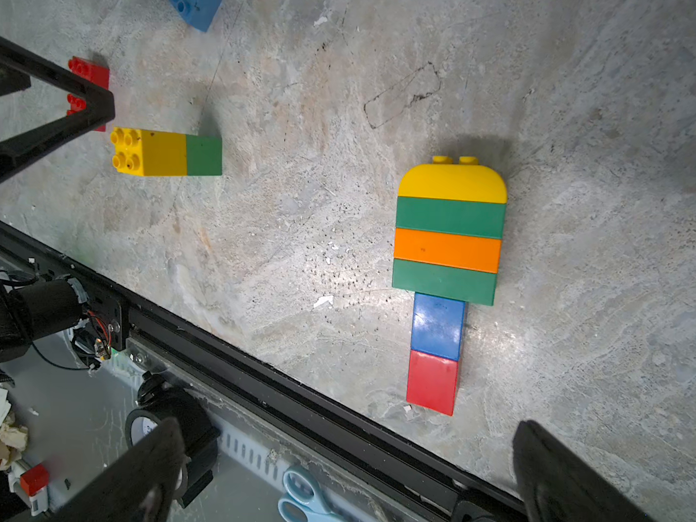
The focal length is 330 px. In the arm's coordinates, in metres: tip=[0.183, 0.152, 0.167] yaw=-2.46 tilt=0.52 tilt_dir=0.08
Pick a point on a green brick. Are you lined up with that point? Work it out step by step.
Green brick: at (451, 283)
Where the gripper would land: (435, 301)
Error right in the picture ≈ 0.009 m
Error up in the picture ≈ 0.012 m
Picture right, in the arm's axes = (cos(yaw), sin(yaw)) = (cos(-2.46), sin(-2.46)) = (-0.777, -0.630)
Picture up, in the arm's axes = (-sin(yaw), cos(yaw)) = (0.630, -0.777)
Move = error right × picture right + error up × picture up = 0.009 × (-0.777, -0.630) + 0.012 × (0.630, -0.777) = (0.001, -0.015) m
Goal = tip + move = (0.183, 0.152) + (0.001, -0.015) = (0.184, 0.137) m
Distance to move = √(0.001² + (-0.015)²) = 0.015 m
Lined up (within 0.02 m)? 0.015 < 0.02, so yes
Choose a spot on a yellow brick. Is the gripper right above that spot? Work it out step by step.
Yellow brick: at (148, 151)
Where the gripper would land: (435, 301)
Error right in the picture ≈ -0.208 m
Error up in the picture ≈ 0.091 m
Picture right, in the arm's axes = (cos(yaw), sin(yaw)) = (cos(-2.46), sin(-2.46)) = (-0.777, -0.630)
Picture up, in the arm's axes = (-sin(yaw), cos(yaw)) = (0.630, -0.777)
Move = error right × picture right + error up × picture up = -0.208 × (-0.777, -0.630) + 0.091 × (0.630, -0.777) = (0.219, 0.060) m
Goal = tip + move = (0.183, 0.152) + (0.219, 0.060) = (0.402, 0.212) m
Distance to move = √(0.219² + 0.060²) = 0.227 m
Lined up (within 0.02 m)? 0.227 ≥ 0.02, so no
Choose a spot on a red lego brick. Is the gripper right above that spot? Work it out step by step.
Red lego brick: at (431, 375)
Where the gripper would land: (435, 301)
Error right in the picture ≈ -0.001 m
Error up in the picture ≈ -0.049 m
Picture right, in the arm's axes = (cos(yaw), sin(yaw)) = (cos(-2.46), sin(-2.46)) = (-0.777, -0.630)
Picture up, in the arm's axes = (-sin(yaw), cos(yaw)) = (0.630, -0.777)
Move = error right × picture right + error up × picture up = -0.001 × (-0.777, -0.630) + (-0.049) × (0.630, -0.777) = (-0.030, 0.039) m
Goal = tip + move = (0.183, 0.152) + (-0.030, 0.039) = (0.153, 0.191) m
Distance to move = √((-0.030)² + 0.039²) = 0.049 m
Lined up (within 0.02 m)? 0.049 ≥ 0.02, so no
